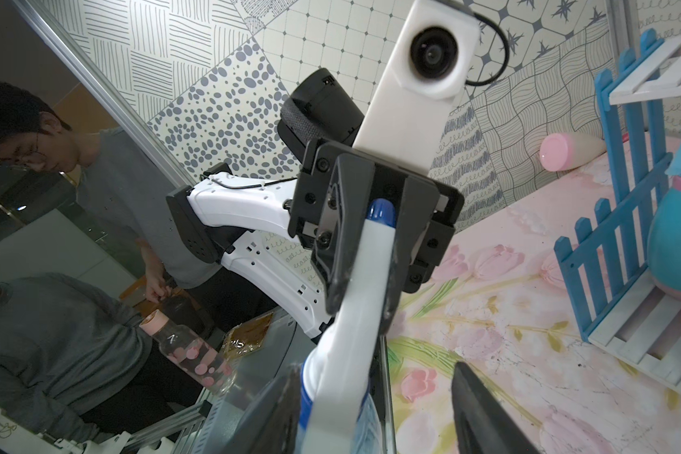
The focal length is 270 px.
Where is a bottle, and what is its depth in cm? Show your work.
Position in the image: (188, 352)
Edges: (146, 317), (230, 384)
Apparent span = √((230 − 146)² + (384 − 317)²) = 107 px
True span ≈ 26.9 cm
Distance = focal length × true span / apparent span = 270 × 26.9 / 107 = 67.9 cm
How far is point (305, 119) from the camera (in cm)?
22.3
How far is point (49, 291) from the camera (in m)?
1.048
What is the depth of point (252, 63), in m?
0.584
